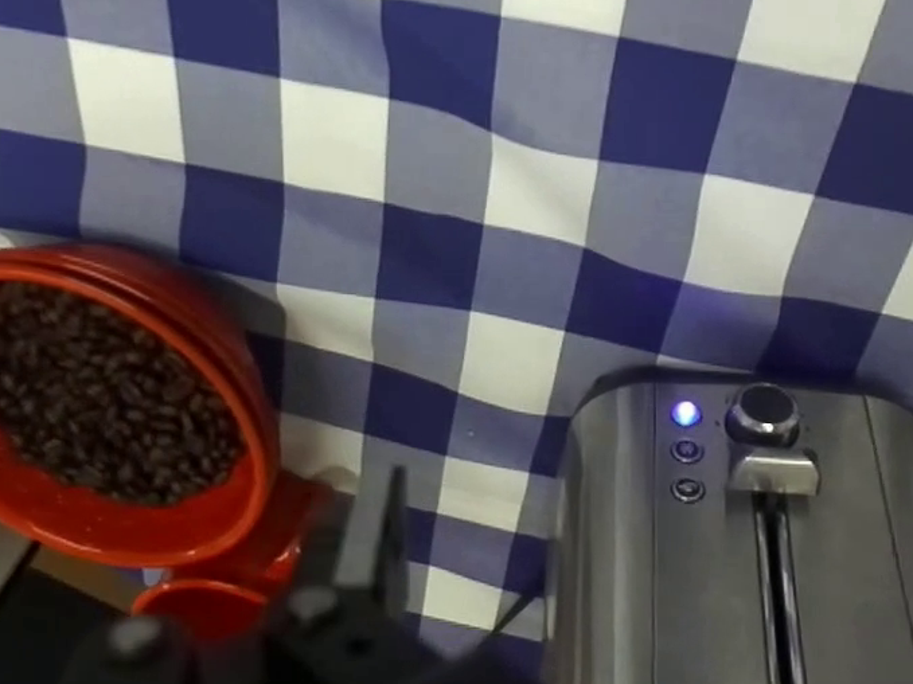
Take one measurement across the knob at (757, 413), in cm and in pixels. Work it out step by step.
Real span ≈ 2.6 cm
Edges: (727, 410), (799, 419)
Apparent span = sqrt((799 - 727)^2 + (419 - 410)^2) = 73 px
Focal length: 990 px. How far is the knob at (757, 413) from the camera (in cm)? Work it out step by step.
Depth = focal length * real span / apparent span = 990 * 2.6 / 73 = 35.3 cm
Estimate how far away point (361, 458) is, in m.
0.477
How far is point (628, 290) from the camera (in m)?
0.391
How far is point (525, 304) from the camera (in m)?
0.403
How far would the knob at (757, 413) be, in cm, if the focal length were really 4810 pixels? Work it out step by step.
Depth = focal length * real span / apparent span = 4810 * 2.6 / 73 = 171.3 cm
